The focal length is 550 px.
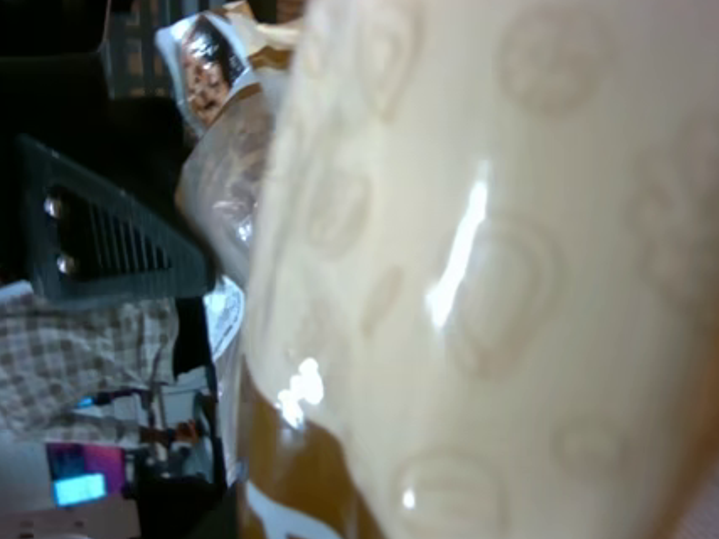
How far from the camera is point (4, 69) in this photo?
178 millimetres

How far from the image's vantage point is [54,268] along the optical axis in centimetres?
18.8

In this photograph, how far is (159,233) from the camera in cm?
16.3

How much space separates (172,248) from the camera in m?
0.163

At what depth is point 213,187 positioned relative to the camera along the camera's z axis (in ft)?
0.494

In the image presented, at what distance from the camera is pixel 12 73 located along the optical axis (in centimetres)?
17.9

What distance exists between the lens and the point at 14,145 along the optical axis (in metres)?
0.176
